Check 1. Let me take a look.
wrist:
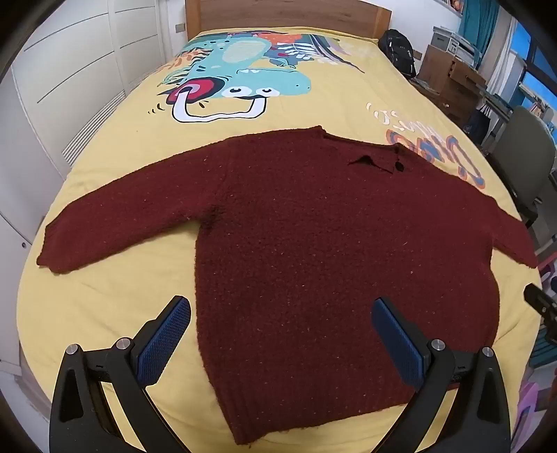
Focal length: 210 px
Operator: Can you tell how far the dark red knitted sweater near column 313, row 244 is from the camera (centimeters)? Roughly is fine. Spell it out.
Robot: twenty-six centimetres
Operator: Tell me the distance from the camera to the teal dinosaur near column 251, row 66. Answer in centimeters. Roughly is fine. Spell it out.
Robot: sixty-six centimetres
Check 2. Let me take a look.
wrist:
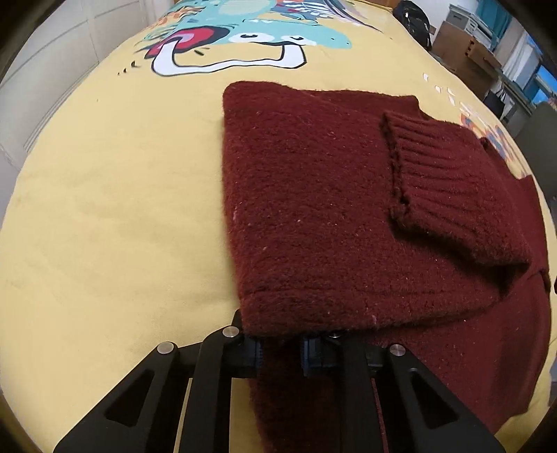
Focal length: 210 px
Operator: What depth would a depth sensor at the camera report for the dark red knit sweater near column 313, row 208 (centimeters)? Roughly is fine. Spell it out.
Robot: ten centimetres
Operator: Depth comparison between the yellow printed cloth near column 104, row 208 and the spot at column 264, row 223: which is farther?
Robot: the yellow printed cloth near column 104, row 208
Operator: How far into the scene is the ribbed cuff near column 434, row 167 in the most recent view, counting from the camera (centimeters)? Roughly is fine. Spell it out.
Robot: twelve centimetres
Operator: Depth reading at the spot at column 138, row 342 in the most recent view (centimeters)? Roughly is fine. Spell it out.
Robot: ten centimetres
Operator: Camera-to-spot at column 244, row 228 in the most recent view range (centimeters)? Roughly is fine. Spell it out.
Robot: ten centimetres
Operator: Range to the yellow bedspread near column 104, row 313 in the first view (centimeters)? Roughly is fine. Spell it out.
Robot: twenty centimetres
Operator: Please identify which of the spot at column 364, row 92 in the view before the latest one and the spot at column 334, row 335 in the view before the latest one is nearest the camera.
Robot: the spot at column 334, row 335 in the view before the latest one
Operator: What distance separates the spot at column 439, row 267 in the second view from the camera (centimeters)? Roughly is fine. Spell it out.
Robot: eleven centimetres
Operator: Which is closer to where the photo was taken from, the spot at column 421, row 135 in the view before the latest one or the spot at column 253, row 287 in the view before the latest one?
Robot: the spot at column 253, row 287 in the view before the latest one
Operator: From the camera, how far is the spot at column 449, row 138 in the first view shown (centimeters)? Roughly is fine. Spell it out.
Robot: fifty centimetres
